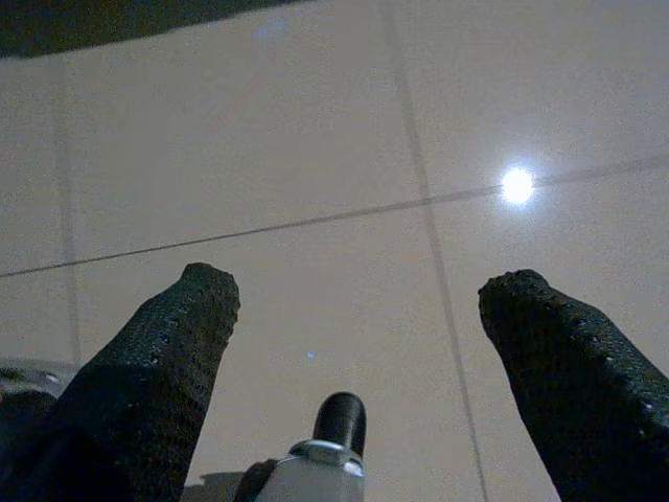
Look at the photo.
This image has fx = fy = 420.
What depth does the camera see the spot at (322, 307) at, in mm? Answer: It's roughly 615 mm from the lens.
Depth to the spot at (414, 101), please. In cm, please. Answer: I'd estimate 67.4 cm.
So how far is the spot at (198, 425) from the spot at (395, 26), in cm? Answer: Straight line: 75.4 cm.
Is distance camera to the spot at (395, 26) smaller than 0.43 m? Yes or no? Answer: no
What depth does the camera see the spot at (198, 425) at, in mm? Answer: Depth: 78 mm.
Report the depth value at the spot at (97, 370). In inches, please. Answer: About 2.5 in.
